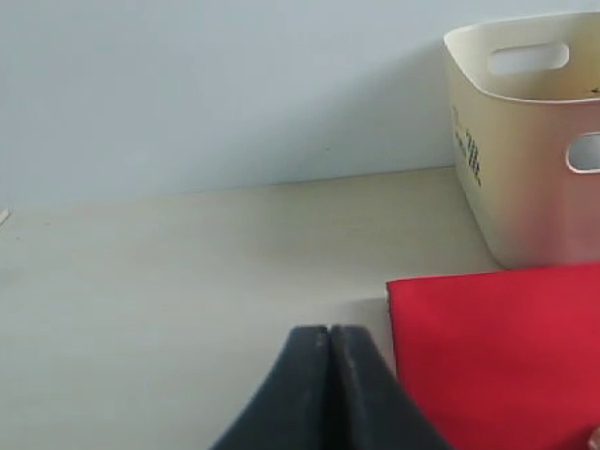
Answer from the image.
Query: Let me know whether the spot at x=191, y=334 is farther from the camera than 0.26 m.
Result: yes
